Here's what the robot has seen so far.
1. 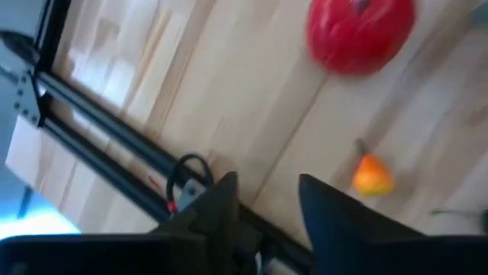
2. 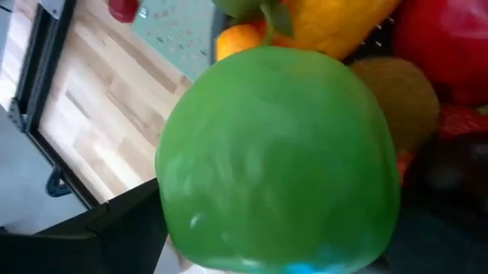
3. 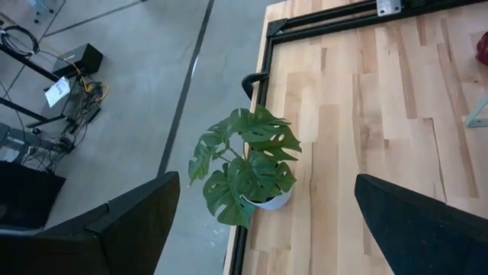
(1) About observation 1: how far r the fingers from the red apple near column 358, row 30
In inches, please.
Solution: 5.0 inches
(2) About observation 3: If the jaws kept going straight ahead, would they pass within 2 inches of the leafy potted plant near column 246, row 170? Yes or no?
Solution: no
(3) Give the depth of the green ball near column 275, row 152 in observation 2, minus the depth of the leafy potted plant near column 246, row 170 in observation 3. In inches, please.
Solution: -11.7 inches
